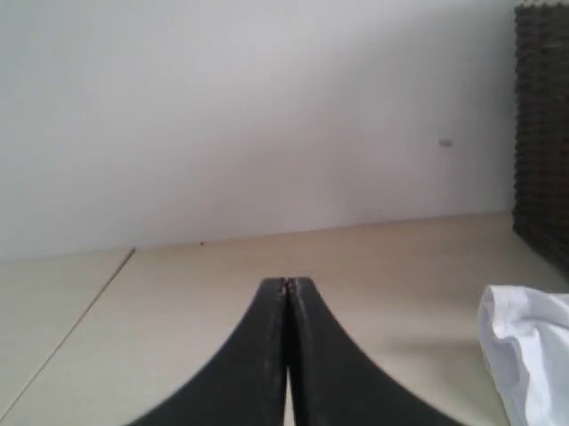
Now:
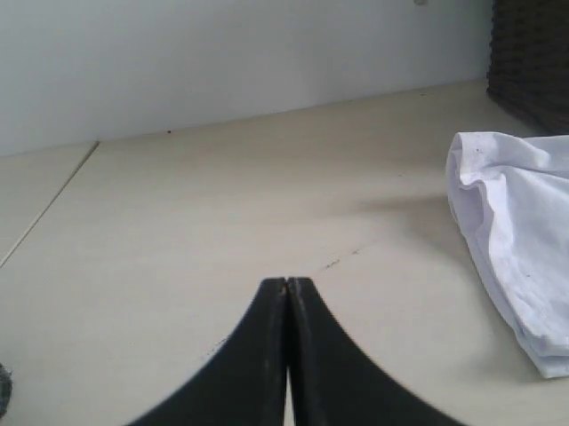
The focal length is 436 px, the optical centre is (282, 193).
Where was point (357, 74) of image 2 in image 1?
[386, 200]
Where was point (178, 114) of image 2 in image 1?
[213, 225]
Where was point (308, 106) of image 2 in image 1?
[338, 225]
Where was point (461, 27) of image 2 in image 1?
[486, 165]
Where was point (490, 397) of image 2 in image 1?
out of view
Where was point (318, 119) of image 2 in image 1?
[347, 241]
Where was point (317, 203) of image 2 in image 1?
hidden
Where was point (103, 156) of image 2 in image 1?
[139, 264]
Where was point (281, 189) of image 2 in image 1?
hidden
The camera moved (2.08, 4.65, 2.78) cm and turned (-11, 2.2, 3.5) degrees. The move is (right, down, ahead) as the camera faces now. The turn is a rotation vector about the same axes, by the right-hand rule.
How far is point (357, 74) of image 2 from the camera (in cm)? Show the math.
Same point in image 1: (386, 200)
Lens distortion: small
Without the rotation = (386, 200) rotated by (11, -2.2, -3.5) degrees = (368, 110)
Parallax in y = 110 − 74 = 36 px
Pixels from centre = 110 − 193 = -83 px
Depth = (focal length × move down − pixels from centre × move ahead) ÷ parallax = (436 × 4.65 − (-83) × 2.78) ÷ 36 = (2027.4 − (-230.74)) ÷ 36 = 2258.14 ÷ 36 = 62.7 cm
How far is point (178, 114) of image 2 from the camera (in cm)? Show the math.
Same point in image 1: (213, 225)
Lens distortion: small
Without the rotation = (213, 225) rotated by (11, -2.2, -3.5) degrees = (195, 146)
Parallax in y = 146 − 114 = 32 px
Pixels from centre = 146 − 193 = -47 px
Depth = (focal length × move down − pixels from centre × move ahead) ÷ parallax = (436 × 4.65 − (-47) × 2.78) ÷ 32 = (2027.4 − (-130.66)) ÷ 32 = 2158.06 ÷ 32 = 67.4 cm
